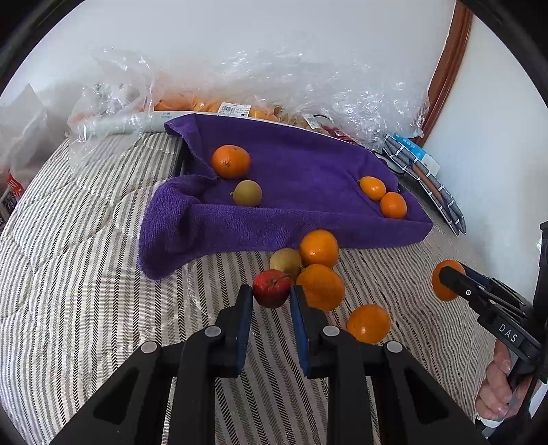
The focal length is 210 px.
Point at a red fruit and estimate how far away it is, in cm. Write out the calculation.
Position in the image: (273, 284)
Edges: (264, 307), (277, 270)
Span in the image = sqrt((277 - 264)^2 + (307 - 270)^2) = 39 px
Actual span ≈ 2.3 cm
Distance = focal length * actual span / span in the image = 210 * 2.3 / 39 = 12.4 cm
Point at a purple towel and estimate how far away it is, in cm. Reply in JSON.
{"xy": [307, 173], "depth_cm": 27.2}
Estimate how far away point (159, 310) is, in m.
0.117
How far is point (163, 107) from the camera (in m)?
0.269
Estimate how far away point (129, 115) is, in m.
0.196
